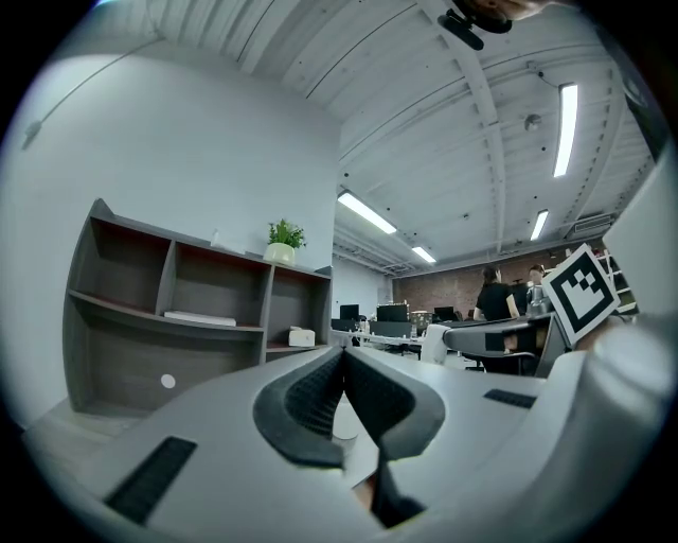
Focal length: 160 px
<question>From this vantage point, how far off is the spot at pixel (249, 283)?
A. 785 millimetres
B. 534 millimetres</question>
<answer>B</answer>
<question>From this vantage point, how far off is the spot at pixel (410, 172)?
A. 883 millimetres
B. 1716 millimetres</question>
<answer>B</answer>
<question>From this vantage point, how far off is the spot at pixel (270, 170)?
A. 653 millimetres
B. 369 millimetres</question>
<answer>A</answer>
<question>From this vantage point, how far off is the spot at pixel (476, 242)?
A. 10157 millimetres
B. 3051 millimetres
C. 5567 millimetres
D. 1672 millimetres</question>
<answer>B</answer>
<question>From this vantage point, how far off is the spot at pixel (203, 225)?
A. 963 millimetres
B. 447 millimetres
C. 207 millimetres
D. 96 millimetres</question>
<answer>B</answer>
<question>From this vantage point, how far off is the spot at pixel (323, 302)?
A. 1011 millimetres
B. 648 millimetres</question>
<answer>B</answer>
